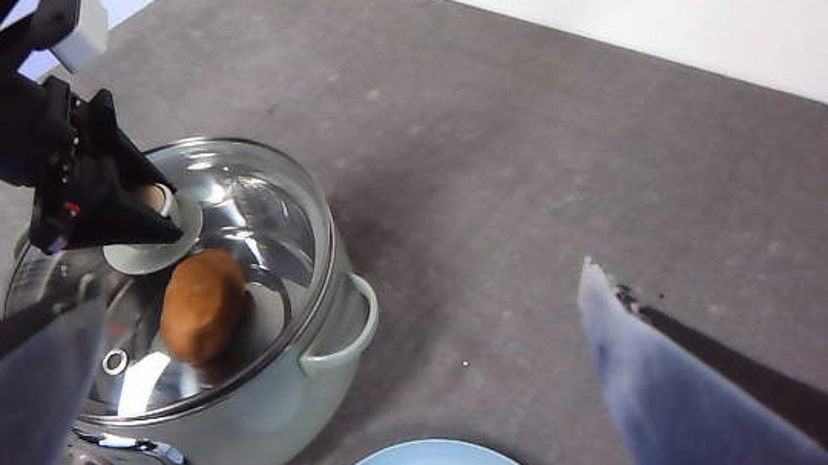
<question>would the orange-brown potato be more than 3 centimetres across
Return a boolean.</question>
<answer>True</answer>
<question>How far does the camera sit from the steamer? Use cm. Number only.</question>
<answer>45.5</answer>
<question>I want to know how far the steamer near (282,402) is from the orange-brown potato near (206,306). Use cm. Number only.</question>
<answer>9.7</answer>
